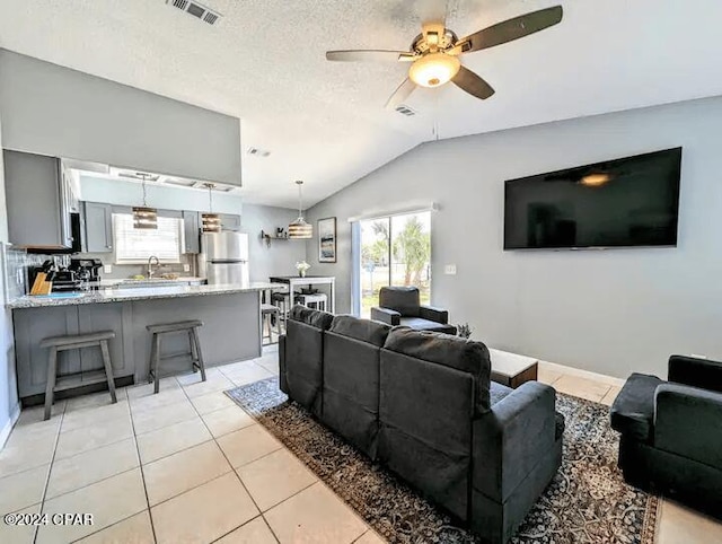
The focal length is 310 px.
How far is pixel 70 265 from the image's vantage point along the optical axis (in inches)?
176

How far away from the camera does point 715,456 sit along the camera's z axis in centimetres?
149

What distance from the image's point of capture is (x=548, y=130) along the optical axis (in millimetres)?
3541

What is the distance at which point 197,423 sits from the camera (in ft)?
8.05

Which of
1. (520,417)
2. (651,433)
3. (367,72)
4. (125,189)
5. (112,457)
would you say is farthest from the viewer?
(125,189)

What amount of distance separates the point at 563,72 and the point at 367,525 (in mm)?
3388

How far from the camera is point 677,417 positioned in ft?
5.18

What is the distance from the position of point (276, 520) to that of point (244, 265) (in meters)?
5.15

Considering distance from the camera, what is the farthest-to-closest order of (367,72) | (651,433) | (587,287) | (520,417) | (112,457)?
(587,287), (367,72), (112,457), (651,433), (520,417)

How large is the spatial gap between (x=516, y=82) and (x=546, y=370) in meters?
3.00

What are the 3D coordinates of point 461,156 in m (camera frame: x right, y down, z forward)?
(1.41, -1.61, 4.36)

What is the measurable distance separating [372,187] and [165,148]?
343 cm

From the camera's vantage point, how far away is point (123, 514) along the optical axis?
159cm

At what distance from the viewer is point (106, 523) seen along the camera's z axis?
1.54 m

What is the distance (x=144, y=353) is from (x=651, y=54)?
197 inches

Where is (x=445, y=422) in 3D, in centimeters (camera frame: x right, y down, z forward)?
(40, 71, 148)

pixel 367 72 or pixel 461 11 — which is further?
pixel 367 72

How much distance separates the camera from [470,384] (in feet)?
4.58

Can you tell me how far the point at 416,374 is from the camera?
1.61 metres

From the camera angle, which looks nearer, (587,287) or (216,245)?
(587,287)

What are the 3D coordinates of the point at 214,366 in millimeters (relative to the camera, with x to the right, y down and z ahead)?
(-1721, 1110, 3688)

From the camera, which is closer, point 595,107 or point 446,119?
point 595,107

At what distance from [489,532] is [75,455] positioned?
100 inches
